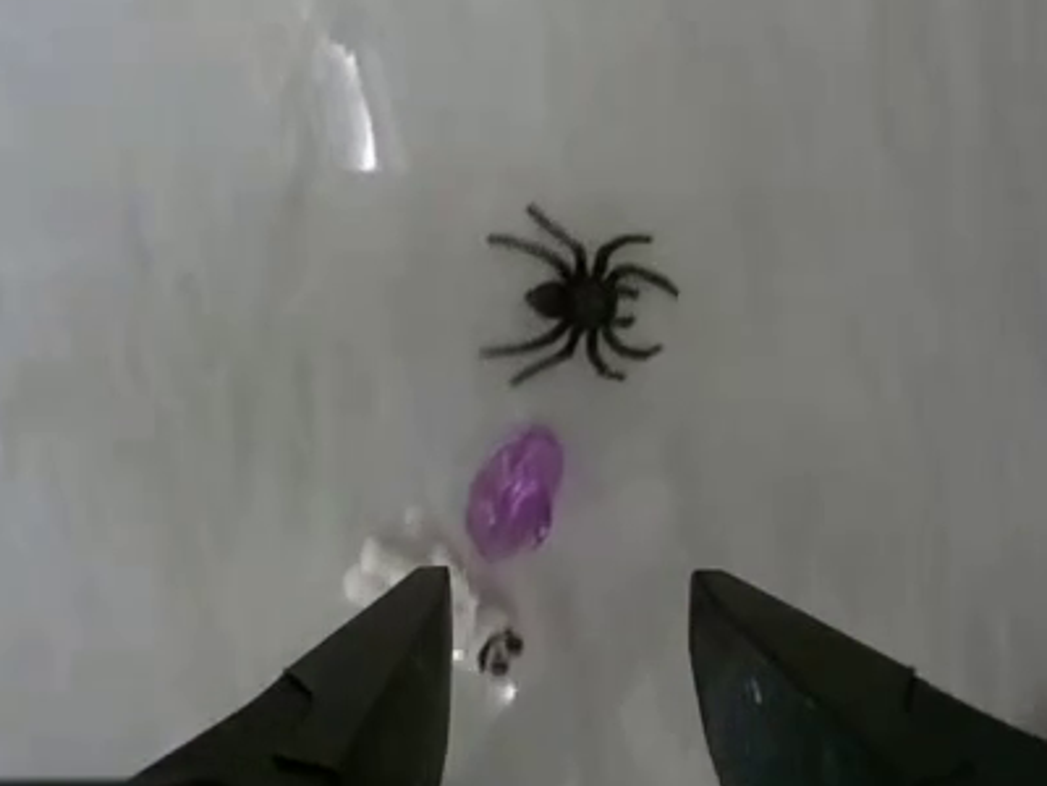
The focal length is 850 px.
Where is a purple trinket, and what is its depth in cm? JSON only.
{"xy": [516, 486], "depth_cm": 15.0}
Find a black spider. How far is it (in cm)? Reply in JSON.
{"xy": [574, 297], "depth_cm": 14.4}
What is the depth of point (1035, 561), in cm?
18.0
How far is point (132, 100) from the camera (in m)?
0.124
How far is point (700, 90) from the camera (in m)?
0.142
